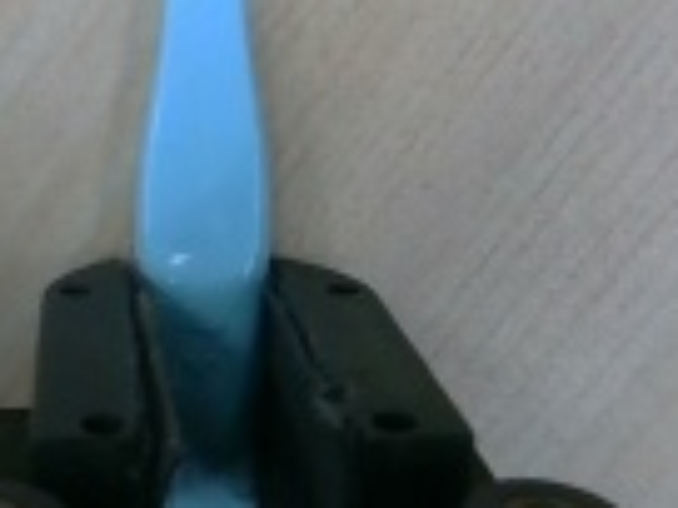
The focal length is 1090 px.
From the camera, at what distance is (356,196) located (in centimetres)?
10.6

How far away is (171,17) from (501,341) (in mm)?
46

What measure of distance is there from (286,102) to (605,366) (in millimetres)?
42

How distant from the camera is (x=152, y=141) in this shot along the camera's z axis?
0.092 m

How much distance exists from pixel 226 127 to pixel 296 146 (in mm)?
10

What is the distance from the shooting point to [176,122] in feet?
0.310

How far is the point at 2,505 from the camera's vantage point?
0.066 meters

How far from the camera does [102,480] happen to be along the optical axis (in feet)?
0.223

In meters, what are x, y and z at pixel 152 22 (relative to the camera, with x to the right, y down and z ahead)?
(-0.017, -0.021, 0.098)

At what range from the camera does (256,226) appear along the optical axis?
8.9 centimetres

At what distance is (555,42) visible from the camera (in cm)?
10.6

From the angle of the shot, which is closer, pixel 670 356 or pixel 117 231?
pixel 117 231

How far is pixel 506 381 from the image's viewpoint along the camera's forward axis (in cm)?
11.4

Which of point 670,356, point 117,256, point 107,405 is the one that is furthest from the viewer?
point 670,356

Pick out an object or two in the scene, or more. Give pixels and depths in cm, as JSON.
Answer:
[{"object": "blue stick", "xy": [206, 52], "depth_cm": 9.7}]

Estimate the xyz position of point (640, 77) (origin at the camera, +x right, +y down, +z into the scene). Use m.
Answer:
(0.027, -0.016, 0.108)

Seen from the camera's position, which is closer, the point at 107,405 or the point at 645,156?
the point at 107,405
